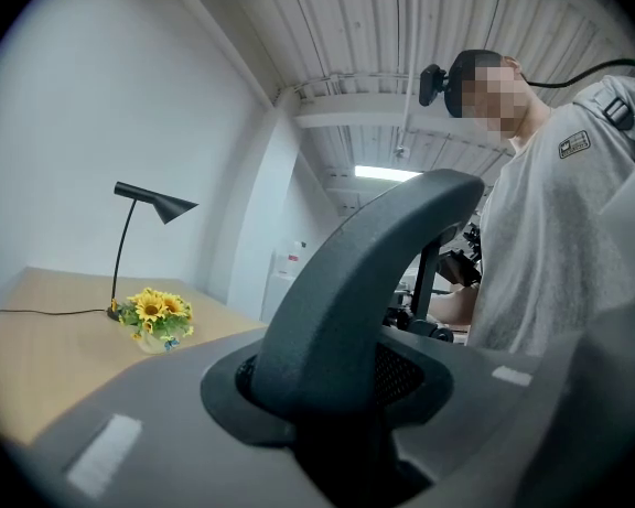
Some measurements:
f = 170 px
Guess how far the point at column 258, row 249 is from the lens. From where the picture was taken, the point at column 258, row 249 is about 1.51 m away.
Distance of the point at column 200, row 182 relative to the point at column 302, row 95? The Euclidean distance from the point at column 302, row 95 to the point at column 200, row 182 measures 1.56 m.
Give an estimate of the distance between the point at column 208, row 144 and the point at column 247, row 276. Between the point at column 208, row 144 and the point at column 247, row 276, the distance is 1.13 m.
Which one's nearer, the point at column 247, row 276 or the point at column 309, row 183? Checking the point at column 247, row 276 against the point at column 309, row 183, the one with less depth is the point at column 247, row 276.
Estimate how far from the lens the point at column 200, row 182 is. Along the camera's viewing axis, the point at column 200, row 182 is 1.04 m out.
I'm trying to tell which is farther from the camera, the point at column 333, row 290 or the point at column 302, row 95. Of the point at column 333, row 290 and the point at column 302, row 95, the more remote from the camera is the point at column 302, row 95.
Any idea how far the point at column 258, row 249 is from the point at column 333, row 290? The distance of the point at column 258, row 249 from the point at column 333, row 290 is about 1.55 m.
